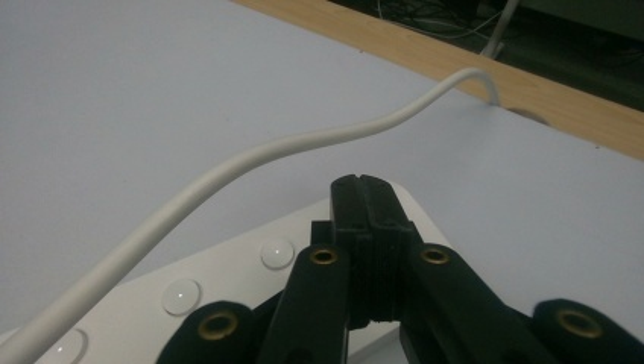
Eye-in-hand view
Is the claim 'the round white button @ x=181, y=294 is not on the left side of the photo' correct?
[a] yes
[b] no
[b] no
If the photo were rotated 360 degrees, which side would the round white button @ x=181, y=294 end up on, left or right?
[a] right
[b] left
[b] left
